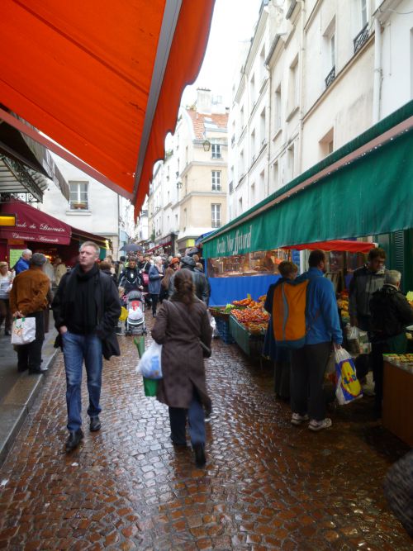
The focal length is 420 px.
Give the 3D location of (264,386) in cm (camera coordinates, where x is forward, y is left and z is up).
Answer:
(625, -86, -164)

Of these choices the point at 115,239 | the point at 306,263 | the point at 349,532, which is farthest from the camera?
the point at 115,239

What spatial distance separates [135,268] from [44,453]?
280 inches

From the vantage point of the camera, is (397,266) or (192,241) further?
(192,241)

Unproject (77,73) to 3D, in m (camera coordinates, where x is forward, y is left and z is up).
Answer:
(3.10, 0.95, 1.48)

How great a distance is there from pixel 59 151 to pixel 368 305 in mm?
4474

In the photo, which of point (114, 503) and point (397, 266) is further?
point (397, 266)

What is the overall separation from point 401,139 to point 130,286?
8.77 meters

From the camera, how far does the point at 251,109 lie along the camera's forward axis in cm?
2020

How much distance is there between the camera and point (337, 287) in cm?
834

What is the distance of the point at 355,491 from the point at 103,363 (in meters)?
5.26

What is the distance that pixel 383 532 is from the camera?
2.83 meters

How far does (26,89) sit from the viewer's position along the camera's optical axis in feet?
12.3

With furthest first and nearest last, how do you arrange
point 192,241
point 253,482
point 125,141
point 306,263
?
1. point 192,241
2. point 306,263
3. point 125,141
4. point 253,482

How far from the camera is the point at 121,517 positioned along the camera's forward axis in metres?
2.99

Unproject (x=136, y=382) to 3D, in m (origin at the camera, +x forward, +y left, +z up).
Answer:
(6.44, 1.06, -1.63)

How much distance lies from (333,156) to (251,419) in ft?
10.1

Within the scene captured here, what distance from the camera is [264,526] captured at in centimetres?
290

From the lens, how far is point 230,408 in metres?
5.29

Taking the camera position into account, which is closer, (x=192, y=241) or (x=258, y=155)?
(x=258, y=155)

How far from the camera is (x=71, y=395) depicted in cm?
420

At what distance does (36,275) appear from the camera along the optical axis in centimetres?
611

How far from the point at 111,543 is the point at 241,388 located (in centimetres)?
358
